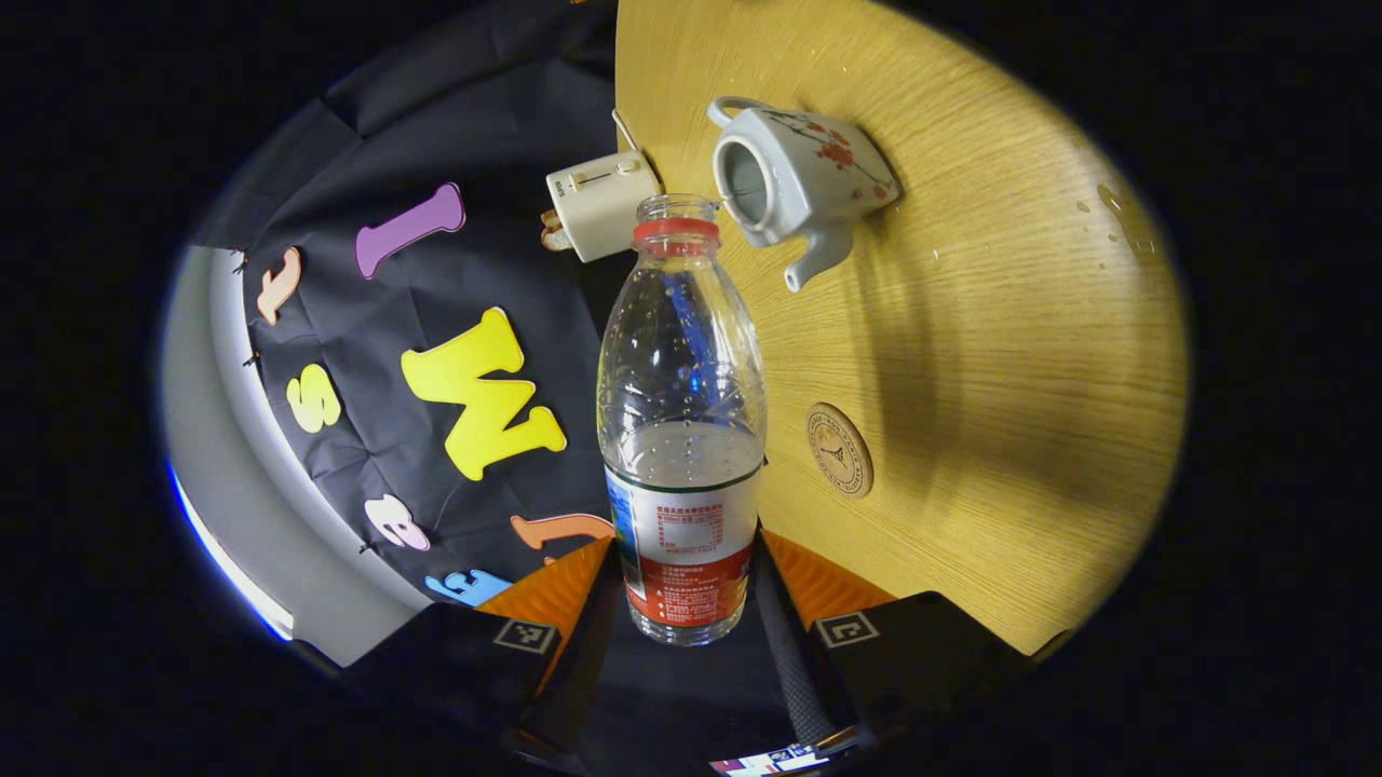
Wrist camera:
Input: What width must the gripper clear to close on the bottle? Round it. Use a full sentence.
Output: The breadth of the bottle is about 5 cm.
Input: Work out whether the bottle or the coaster is the more distant one. Use a full sentence.
Output: Of the bottle and the coaster, the more remote from the camera is the coaster.
Input: Need depth of the toaster from the camera. Round it. Use a full sentence.
Output: The distance from the camera to the toaster is 38 cm.
